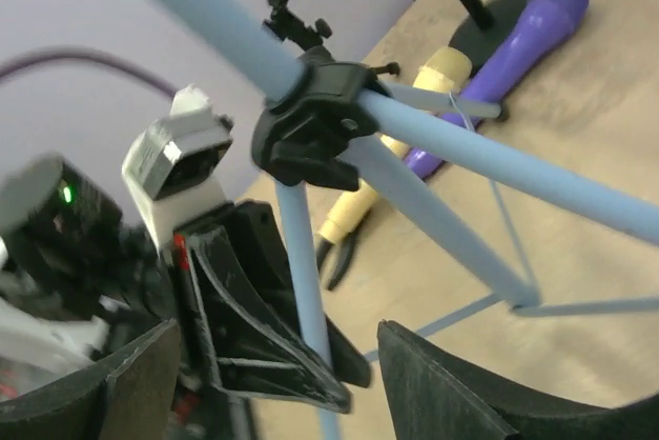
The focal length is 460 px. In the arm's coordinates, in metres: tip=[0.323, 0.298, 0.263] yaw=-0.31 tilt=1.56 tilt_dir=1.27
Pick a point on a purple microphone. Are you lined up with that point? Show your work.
Purple microphone: at (554, 12)
Going straight down, the gripper lands: below the image
Error right in the image ≈ 0.163 m
Error up in the image ≈ 0.343 m
Image right, in the arm's axes = (cos(yaw), sin(yaw)) = (cos(-0.31), sin(-0.31)) = (0.952, -0.305)
Image up, in the arm's axes = (-sin(yaw), cos(yaw)) = (0.305, 0.952)
Move = error right × image right + error up × image up = 0.163 × (0.952, -0.305) + 0.343 × (0.305, 0.952) = (0.260, 0.277) m
New position = tip + move = (0.323, 0.298) + (0.260, 0.277) = (0.583, 0.575) m
Length of the move = √(0.260² + 0.277²) = 0.380 m
Lined up (within 0.02 m)? 0.380 ≥ 0.02, so no
